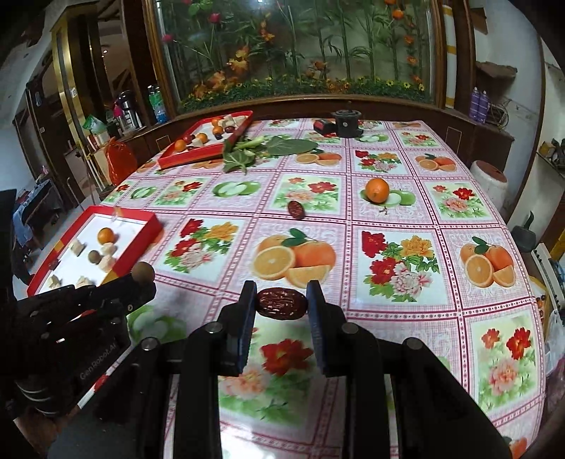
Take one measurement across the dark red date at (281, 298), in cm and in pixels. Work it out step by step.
Actual size ≈ 1.8 cm
Edges: (279, 320), (283, 287)
Size in pixels = √((283 - 279)² + (320 - 287)²) = 33 px
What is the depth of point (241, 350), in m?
0.068
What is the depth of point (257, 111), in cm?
115.5
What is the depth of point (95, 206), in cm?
35.1
